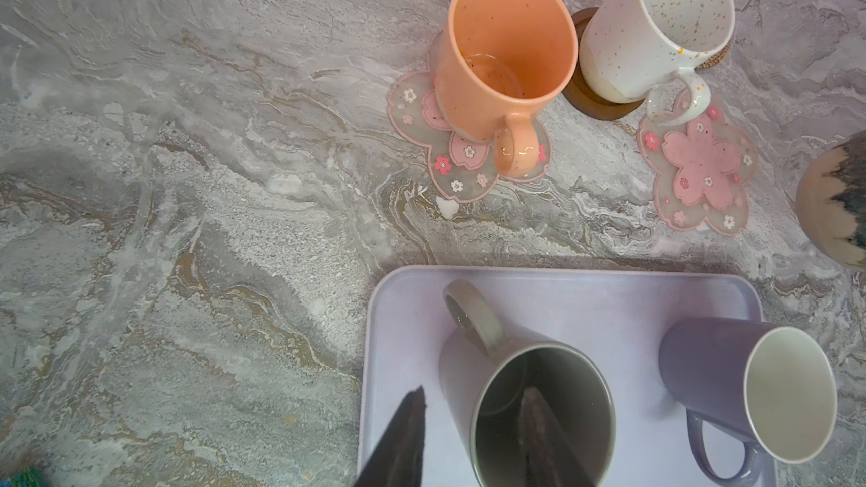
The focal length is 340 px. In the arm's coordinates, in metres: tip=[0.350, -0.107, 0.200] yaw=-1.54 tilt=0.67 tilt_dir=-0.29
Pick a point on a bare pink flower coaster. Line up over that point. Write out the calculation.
Bare pink flower coaster: pixel (699, 173)
Where the gripper would land: (413, 322)
Error right in the picture ≈ 0.297 m
Error up in the picture ≈ 0.134 m
Picture right, in the arm's axes = (cos(yaw), sin(yaw)) = (cos(-1.54), sin(-1.54)) = (0.031, -1.000)
Picture up, in the arm's axes = (-sin(yaw), cos(yaw)) = (1.000, 0.031)
Move = error right × picture right + error up × picture up = 0.297 × (0.031, -1.000) + 0.134 × (1.000, 0.031) = (0.143, -0.293) m
Target = tip + move = (0.350, -0.107) + (0.143, -0.293) = (0.493, -0.400) m
Length of the move = √(0.143² + (-0.293)²) = 0.326 m
Lined up already (within 0.02 m)? 0.326 ≥ 0.02, so no
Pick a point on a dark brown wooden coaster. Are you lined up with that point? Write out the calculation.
Dark brown wooden coaster: pixel (583, 98)
Where the gripper would land: (413, 322)
Error right in the picture ≈ 0.157 m
Error up in the picture ≈ 0.193 m
Picture right, in the arm's axes = (cos(yaw), sin(yaw)) = (cos(-1.54), sin(-1.54)) = (0.031, -1.000)
Picture up, in the arm's axes = (-sin(yaw), cos(yaw)) = (1.000, 0.031)
Move = error right × picture right + error up × picture up = 0.157 × (0.031, -1.000) + 0.193 × (1.000, 0.031) = (0.198, -0.151) m
Target = tip + move = (0.350, -0.107) + (0.198, -0.151) = (0.548, -0.258) m
Length of the move = √(0.198² + (-0.151)²) = 0.249 m
Lined up (within 0.02 m)? 0.249 ≥ 0.02, so no
